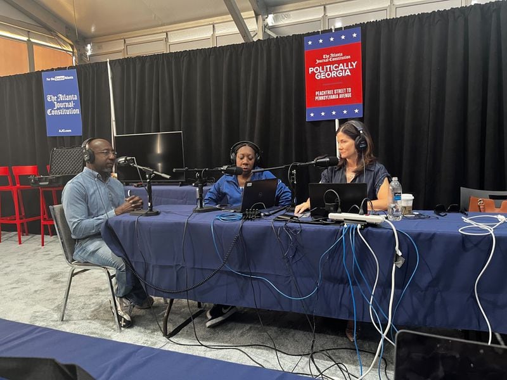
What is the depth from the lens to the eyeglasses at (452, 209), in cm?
182.8
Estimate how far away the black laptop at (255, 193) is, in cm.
209.2
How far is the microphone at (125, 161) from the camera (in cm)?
216.2
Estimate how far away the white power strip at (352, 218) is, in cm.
158.1
